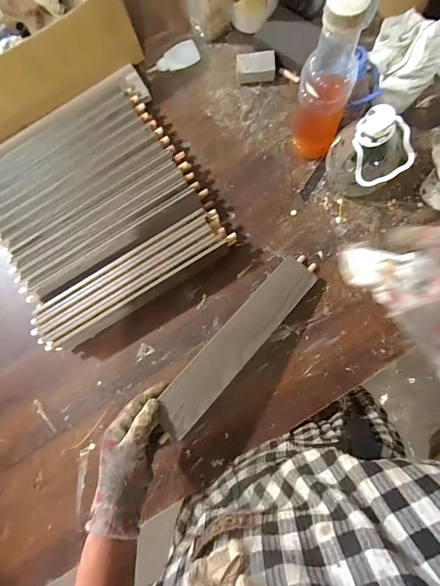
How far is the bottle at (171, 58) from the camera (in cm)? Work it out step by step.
Edge pixels: (147, 72), (197, 48)
Actual size ≈ 9.5 cm
Size in pixels = √((197 − 147)² + (72 − 48)²) = 55 px
Focal length ≈ 300 px
Distance = focal length × actual size / size in pixels = 300 × 9.5 / 55 = 51.8 cm
